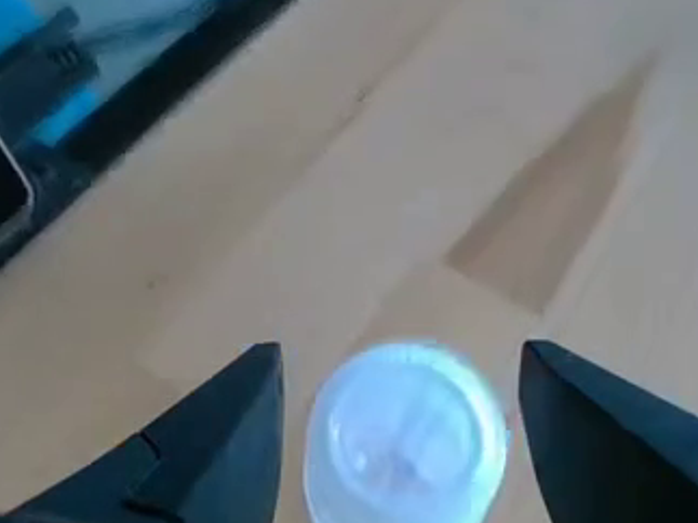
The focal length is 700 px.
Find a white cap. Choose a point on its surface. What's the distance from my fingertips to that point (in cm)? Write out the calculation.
Where the fingertips would meet: pixel (413, 370), depth ≈ 10.9 cm
White cap: pixel (407, 424), depth ≈ 10.9 cm
Ahead = object depth - fingertip depth = 10.9 - 10.9 = 0.0 cm
Right of the fingertips ≈ -0.1 cm
Down from the fingertips ≈ 0.9 cm
Straight-line distance = √(ahead² + right² + down²) = √(0.0² + (-0.1)² + 0.9²) = 0.9 cm
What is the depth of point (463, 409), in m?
0.110
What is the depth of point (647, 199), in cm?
20.9
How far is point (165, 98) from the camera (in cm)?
23.5
